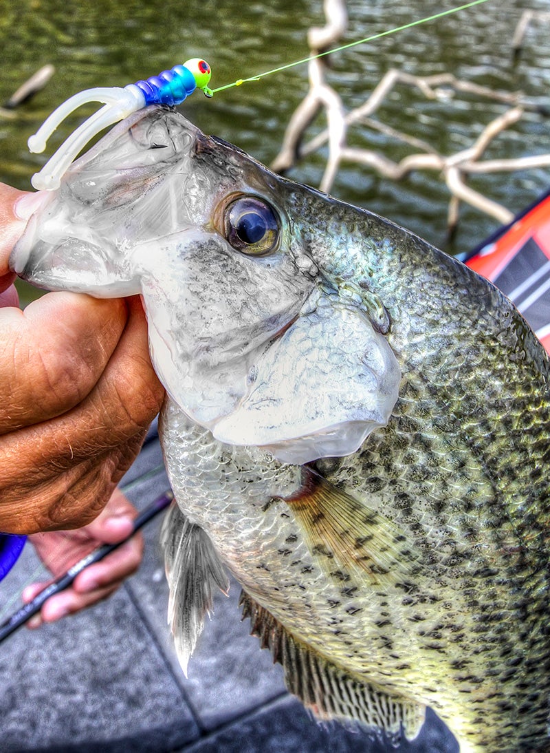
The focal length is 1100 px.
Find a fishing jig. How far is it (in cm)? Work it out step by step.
Position in the image: (113, 113)
Edges: (31, 177), (205, 62)
Apparent span = √((205 − 31)² + (177 − 62)²) = 209 px
True span ≈ 4.8 cm
Depth = focal length × true span / apparent span = 1100 × 4.8 / 209 = 25.3 cm
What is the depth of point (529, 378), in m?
0.303
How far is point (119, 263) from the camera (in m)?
0.260
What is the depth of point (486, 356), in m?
0.296
